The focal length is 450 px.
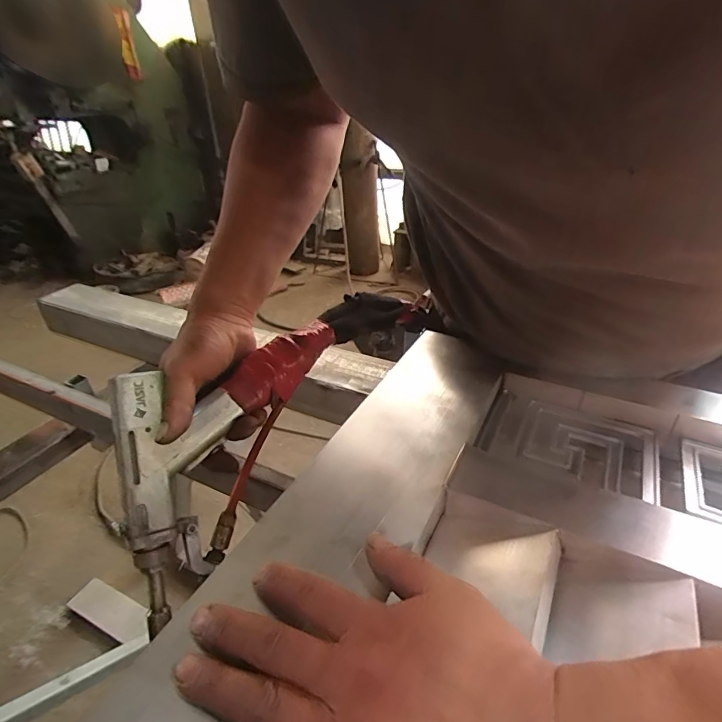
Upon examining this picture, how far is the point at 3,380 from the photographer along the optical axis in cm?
54.0

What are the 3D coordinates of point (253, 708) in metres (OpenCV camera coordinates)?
(-0.045, 0.146, 0.188)

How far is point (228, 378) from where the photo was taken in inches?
15.59

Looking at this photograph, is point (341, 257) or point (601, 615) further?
point (341, 257)

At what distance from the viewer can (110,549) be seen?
1.241 m

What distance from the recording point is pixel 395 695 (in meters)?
0.179

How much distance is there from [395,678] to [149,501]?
234 mm

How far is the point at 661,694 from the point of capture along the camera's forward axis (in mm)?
145

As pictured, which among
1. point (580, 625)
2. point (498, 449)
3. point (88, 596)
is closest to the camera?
point (580, 625)

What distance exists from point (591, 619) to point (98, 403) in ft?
1.717

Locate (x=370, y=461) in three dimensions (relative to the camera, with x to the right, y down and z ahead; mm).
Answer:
(7, 78, 349)

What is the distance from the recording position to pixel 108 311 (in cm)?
68.9

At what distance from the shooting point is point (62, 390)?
51.9cm

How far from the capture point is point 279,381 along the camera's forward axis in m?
0.408

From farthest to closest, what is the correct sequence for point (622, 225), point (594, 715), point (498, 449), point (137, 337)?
point (137, 337) > point (498, 449) > point (622, 225) > point (594, 715)

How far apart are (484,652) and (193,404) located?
0.266 metres

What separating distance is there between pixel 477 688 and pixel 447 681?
0.45 inches

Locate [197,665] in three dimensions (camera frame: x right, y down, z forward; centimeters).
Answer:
(-7.5, 14.1, 20.7)

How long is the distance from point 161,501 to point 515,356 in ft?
1.055

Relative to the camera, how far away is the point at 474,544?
0.968 ft

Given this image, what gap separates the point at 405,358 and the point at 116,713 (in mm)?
349

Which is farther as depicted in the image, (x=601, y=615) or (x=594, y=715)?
(x=601, y=615)

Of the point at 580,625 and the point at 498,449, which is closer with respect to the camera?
the point at 580,625
